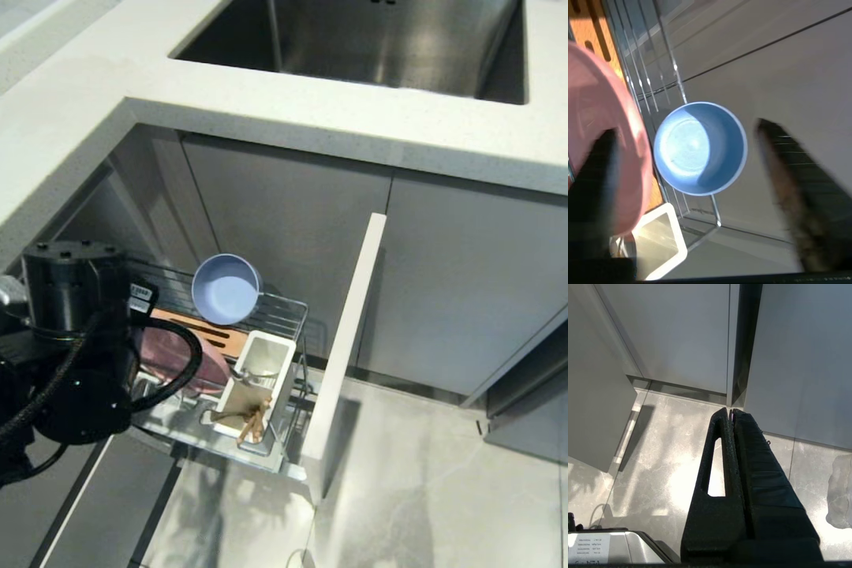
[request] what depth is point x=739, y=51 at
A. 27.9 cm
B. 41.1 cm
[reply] B
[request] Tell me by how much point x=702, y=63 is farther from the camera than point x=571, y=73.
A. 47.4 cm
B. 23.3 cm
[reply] B
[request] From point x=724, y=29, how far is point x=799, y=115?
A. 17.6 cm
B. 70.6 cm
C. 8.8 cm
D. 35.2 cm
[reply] A
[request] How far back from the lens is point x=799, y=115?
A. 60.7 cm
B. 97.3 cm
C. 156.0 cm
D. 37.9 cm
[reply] D
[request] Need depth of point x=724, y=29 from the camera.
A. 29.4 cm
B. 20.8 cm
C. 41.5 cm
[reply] C
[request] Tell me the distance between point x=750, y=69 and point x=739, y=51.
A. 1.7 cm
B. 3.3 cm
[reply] B
